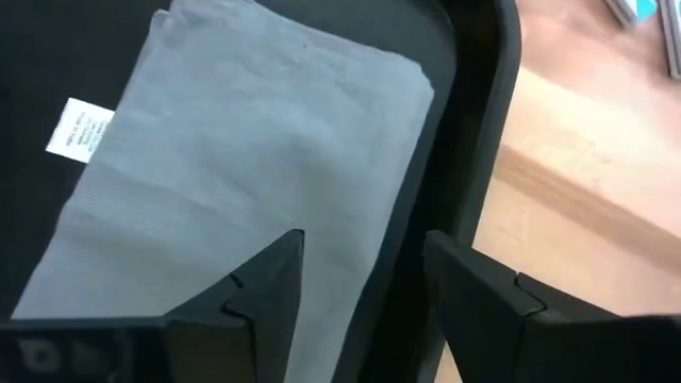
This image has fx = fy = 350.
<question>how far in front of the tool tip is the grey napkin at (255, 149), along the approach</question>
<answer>Approx. 4.4 centimetres</answer>
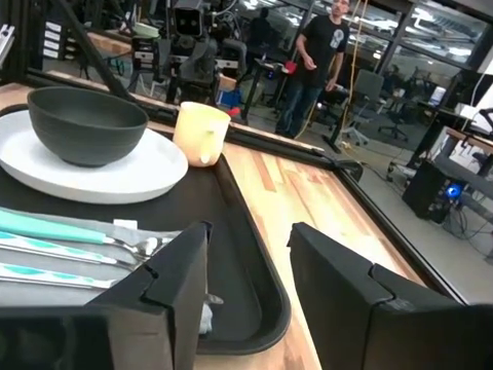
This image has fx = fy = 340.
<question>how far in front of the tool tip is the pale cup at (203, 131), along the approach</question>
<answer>Approx. 42.7 centimetres</answer>
